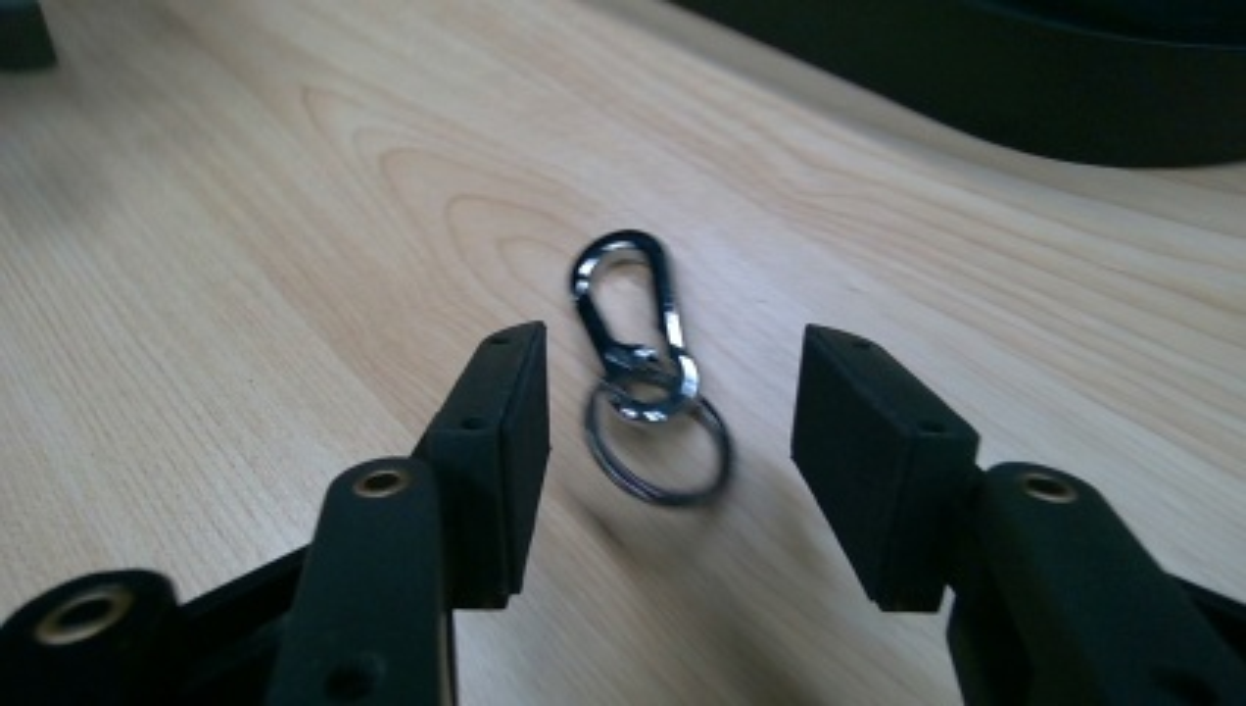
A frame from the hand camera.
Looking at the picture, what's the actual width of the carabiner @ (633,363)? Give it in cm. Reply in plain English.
A gripper closing on the carabiner @ (633,363) needs an opening of about 1.9 cm.
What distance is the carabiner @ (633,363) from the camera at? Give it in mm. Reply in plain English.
The carabiner @ (633,363) lies at roughly 126 mm from the camera.
